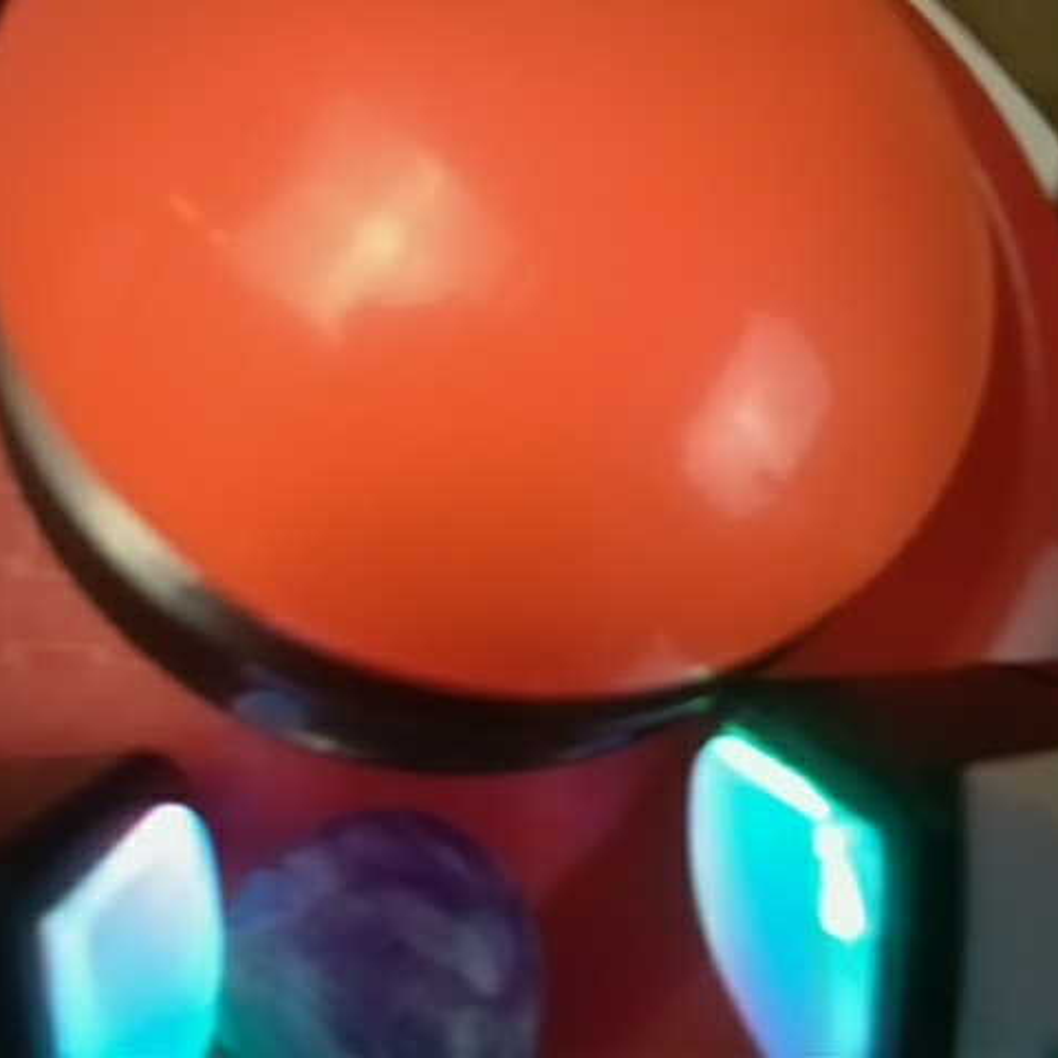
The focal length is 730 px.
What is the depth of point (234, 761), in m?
0.070
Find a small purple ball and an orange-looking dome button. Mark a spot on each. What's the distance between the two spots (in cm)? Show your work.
Small purple ball: at (384, 937), depth ~ 5.4 cm
Orange-looking dome button: at (468, 333), depth ~ 4.3 cm
Difference in the image plane ~ 4.3 cm
Depth difference = 5.4 - 4.3 = 1.1 cm
Total distance = sqrt(difference in the image plane**2 + depth difference**2) = sqrt(4.3**2 + 1.1**2) = 4.4 cm
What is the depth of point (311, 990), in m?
0.053
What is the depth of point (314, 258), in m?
0.041
